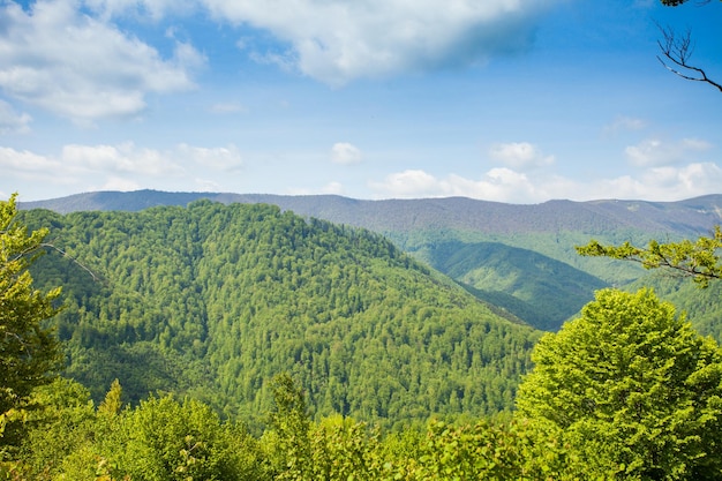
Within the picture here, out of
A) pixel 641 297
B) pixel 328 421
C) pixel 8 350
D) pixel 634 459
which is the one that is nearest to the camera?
pixel 8 350

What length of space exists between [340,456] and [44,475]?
7.25m

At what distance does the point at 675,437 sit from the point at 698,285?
45.2ft

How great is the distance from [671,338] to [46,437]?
192ft

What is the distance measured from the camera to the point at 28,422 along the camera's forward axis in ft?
77.8

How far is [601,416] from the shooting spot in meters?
29.0

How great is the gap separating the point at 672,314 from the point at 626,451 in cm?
1027

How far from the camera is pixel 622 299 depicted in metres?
32.6

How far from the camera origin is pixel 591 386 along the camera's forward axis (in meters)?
30.6

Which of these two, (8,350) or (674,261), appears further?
(8,350)

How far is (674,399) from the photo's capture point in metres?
29.2

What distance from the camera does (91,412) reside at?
62344mm

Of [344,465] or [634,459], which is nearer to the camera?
[344,465]

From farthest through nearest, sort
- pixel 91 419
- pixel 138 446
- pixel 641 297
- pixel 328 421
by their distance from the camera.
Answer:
pixel 91 419 > pixel 328 421 > pixel 138 446 > pixel 641 297

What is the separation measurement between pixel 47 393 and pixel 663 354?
2665 inches

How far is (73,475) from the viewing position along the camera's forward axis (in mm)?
35125

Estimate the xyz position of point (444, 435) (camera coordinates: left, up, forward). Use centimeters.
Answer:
(-181, -422, 1050)

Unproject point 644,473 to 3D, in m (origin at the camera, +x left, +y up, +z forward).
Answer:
(-16.45, -13.53, 28.14)

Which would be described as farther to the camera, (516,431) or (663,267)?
(663,267)

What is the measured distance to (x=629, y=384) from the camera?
28.8 m

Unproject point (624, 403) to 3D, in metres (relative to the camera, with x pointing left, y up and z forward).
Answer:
(-16.13, -9.95, 29.66)

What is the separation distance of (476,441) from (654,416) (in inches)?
893

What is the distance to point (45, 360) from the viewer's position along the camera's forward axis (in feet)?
77.5
